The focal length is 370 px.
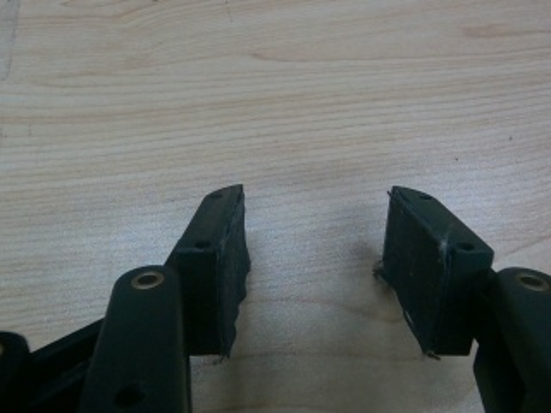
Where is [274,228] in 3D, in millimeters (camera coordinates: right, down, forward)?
(0, 7, 117)

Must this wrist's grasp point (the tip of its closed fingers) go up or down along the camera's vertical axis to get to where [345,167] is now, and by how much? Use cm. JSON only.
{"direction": "up", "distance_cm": 2.0}

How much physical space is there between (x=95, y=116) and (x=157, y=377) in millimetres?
117

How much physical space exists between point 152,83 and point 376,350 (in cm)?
12.4

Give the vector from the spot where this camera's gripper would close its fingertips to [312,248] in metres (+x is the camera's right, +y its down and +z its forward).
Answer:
(-0.001, 0.006, 0.001)

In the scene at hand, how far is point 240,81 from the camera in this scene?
14.6cm

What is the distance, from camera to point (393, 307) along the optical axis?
4.14 inches

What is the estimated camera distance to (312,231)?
0.116m

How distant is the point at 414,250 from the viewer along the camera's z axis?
0.078 metres

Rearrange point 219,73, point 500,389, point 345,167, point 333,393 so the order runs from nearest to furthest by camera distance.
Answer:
point 500,389 → point 333,393 → point 345,167 → point 219,73

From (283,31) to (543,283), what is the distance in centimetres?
13.8

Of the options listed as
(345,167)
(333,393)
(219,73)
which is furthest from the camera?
(219,73)

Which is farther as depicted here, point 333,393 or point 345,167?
point 345,167

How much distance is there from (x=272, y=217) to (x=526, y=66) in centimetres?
12.2

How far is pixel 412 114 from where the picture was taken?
0.138m

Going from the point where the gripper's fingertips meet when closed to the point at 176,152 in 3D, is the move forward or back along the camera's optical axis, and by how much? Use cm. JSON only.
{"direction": "forward", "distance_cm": 1.8}

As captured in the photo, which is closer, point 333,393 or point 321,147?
point 333,393

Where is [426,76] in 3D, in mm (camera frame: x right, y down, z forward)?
(60, -52, 147)

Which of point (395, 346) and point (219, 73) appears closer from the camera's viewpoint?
point (395, 346)

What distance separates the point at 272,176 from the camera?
4.95 inches

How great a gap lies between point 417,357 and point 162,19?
0.165 meters

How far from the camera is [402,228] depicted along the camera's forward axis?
0.273 ft

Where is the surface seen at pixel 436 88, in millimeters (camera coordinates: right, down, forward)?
(63, -46, 144)

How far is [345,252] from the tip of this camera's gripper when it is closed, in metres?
0.012

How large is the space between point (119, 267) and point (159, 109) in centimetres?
6.2

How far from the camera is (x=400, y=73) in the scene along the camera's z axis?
148mm

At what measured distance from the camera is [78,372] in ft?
0.204
